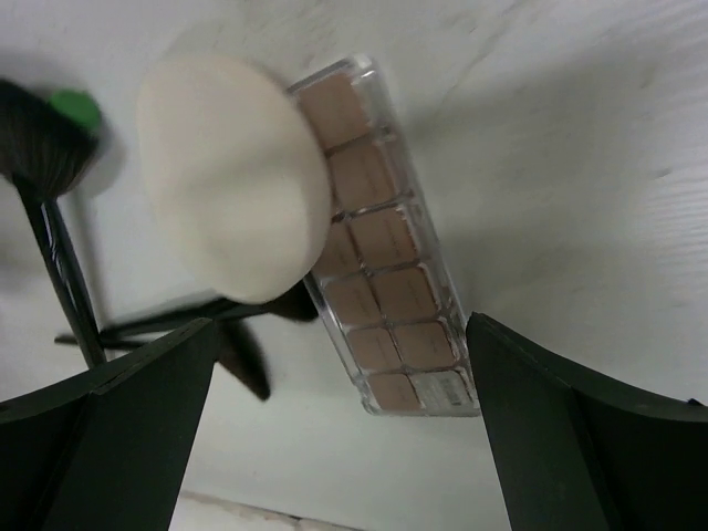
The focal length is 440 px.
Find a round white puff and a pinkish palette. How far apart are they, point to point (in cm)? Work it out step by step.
Round white puff: pixel (233, 178), depth ≈ 14.7 cm
Pinkish palette: pixel (387, 245), depth ≈ 14.2 cm
Difference in the image plane ≈ 5.6 cm
Depth difference = 14.7 - 14.2 = 0.5 cm
Straight-line distance = sqrt(difference in the image plane^2 + depth difference^2) = sqrt(5.6^2 + 0.5^2) = 5.6 cm
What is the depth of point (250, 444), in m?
0.264
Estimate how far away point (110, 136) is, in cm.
19.1
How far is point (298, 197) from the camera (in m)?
0.138
